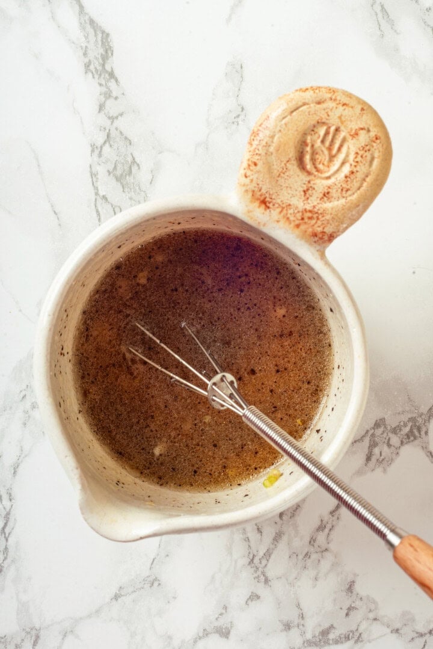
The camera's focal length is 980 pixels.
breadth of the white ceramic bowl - 12.1cm
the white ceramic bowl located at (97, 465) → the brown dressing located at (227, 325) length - 7.8cm
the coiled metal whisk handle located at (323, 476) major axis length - 6.5cm
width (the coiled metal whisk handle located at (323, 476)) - 0.6cm
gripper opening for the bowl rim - 12.0cm
